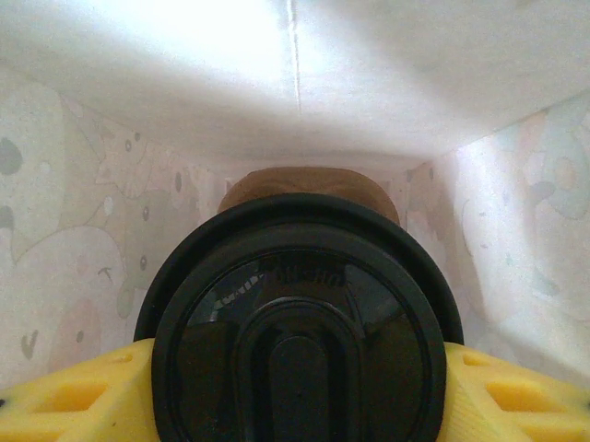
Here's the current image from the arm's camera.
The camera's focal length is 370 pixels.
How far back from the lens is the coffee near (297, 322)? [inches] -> It's 3.1 inches away.
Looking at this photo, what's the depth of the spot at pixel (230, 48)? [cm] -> Roughly 7.7 centimeters from the viewpoint.
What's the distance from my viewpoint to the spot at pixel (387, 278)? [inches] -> 3.2 inches, roughly.
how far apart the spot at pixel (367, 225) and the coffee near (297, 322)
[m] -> About 0.032 meters.
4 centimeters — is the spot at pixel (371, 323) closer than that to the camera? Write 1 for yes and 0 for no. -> 0
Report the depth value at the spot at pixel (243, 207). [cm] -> The spot at pixel (243, 207) sits about 9.4 centimeters away.
